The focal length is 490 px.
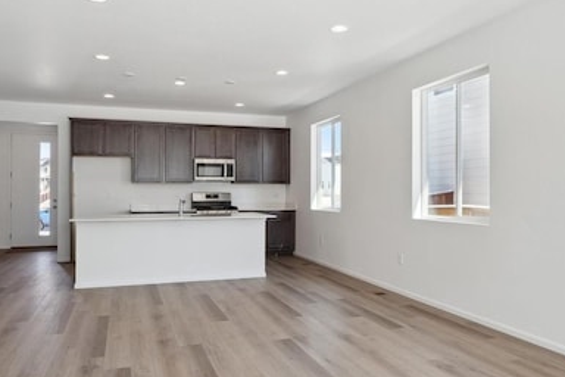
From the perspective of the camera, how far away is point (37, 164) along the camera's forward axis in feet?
32.0

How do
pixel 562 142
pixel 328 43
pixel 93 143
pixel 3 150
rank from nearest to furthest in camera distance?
pixel 562 142, pixel 328 43, pixel 93 143, pixel 3 150

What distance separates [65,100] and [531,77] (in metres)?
6.57

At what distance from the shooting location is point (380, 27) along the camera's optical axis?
13.7 feet

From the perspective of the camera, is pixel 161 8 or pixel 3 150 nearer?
pixel 161 8

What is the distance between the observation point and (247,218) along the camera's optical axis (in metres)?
6.37

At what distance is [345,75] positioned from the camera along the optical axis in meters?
5.94

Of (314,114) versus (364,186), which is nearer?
(364,186)

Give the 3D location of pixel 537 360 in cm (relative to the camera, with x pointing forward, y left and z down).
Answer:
(327, -170, 114)

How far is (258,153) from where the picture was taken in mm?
8608

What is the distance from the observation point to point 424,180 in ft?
16.8

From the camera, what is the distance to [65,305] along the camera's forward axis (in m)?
4.86

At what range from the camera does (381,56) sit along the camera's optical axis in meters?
5.09

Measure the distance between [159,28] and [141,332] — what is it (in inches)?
100

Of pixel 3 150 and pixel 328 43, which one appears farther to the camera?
pixel 3 150

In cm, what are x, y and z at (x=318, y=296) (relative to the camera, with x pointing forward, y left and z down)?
(525, -39, 116)

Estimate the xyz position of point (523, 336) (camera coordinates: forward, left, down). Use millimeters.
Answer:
(3691, -1808, 1111)

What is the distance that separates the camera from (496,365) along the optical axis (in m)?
3.16

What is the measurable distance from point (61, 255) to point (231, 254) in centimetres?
335

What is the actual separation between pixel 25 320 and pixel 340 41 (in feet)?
12.4

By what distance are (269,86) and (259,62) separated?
1.17 metres

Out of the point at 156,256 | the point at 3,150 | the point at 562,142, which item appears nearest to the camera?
the point at 562,142

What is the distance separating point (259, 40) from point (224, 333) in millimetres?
2614
